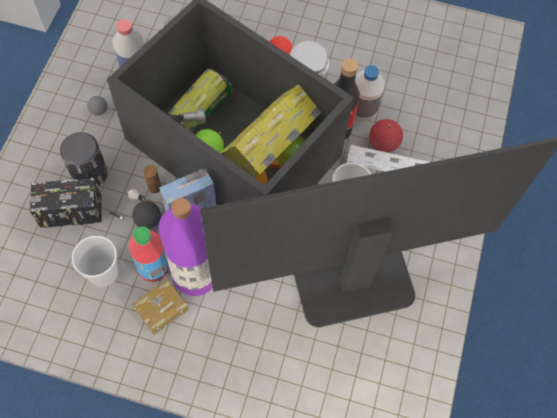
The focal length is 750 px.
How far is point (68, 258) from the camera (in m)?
1.469
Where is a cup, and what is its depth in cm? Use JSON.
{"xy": [96, 260], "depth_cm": 146.0}
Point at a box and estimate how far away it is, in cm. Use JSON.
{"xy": [271, 131], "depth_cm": 139.8}
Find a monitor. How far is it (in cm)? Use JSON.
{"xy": [365, 229], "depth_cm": 120.6}
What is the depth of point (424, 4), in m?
1.763
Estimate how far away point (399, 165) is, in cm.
153.6
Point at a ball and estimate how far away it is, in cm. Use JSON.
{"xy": [97, 105], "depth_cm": 157.4}
